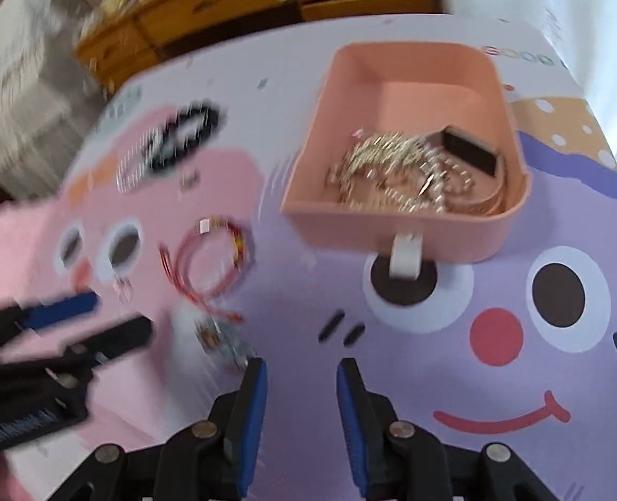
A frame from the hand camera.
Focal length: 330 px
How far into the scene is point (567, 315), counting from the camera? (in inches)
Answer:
5.7
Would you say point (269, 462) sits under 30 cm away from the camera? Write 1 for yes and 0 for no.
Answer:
1
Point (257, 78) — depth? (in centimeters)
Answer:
33.0
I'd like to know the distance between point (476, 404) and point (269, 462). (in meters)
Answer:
0.123
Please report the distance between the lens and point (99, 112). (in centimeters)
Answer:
108.3
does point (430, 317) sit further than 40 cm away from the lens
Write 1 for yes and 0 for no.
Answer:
0
